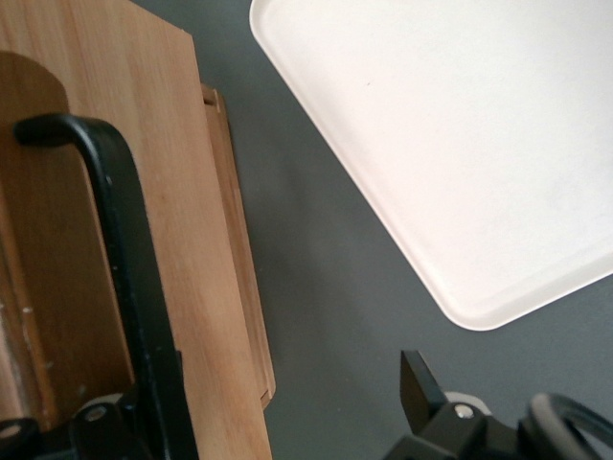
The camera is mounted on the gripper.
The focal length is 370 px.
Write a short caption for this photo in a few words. Wooden object and white tray on grey surface
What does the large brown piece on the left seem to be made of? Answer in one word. Wood
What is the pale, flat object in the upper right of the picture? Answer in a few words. A white tray
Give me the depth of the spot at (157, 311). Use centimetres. 11.4 cm
